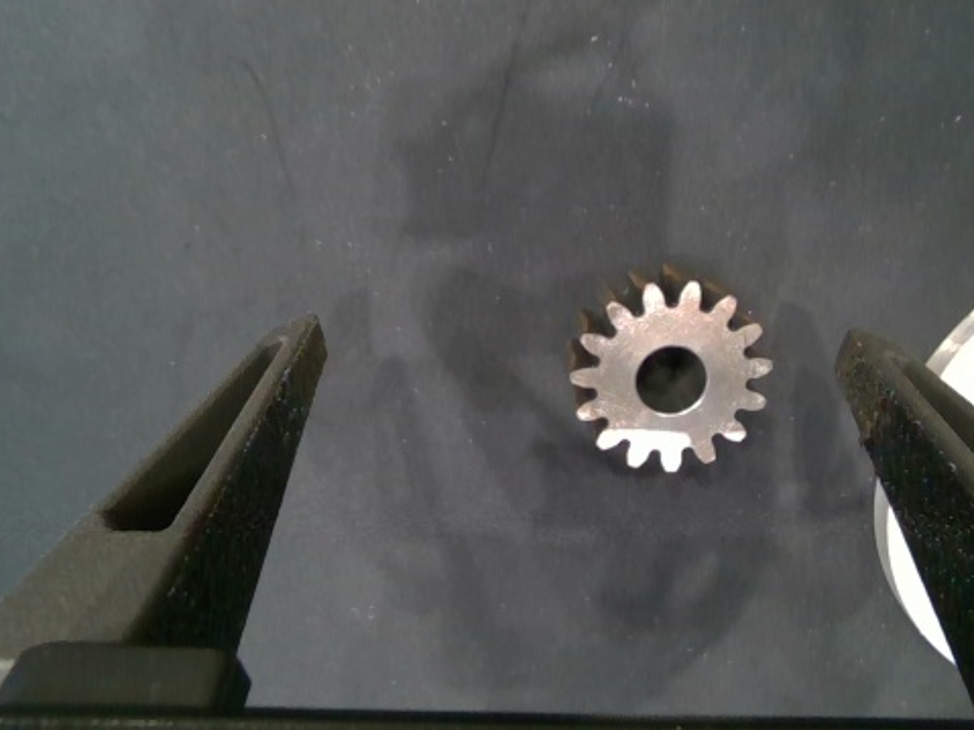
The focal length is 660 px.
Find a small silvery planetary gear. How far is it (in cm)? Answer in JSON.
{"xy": [663, 367], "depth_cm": 14.4}
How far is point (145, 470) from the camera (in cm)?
8.4
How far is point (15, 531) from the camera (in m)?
0.177
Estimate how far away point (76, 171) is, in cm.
15.0
